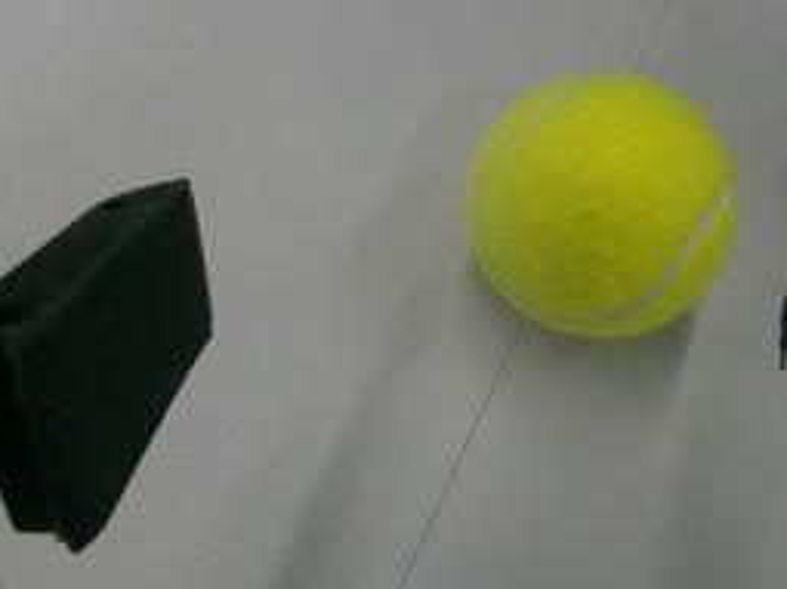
The real-world width of the tennis ball is close to six centimetres.
The tennis ball has a depth from the camera of fourteen centimetres.
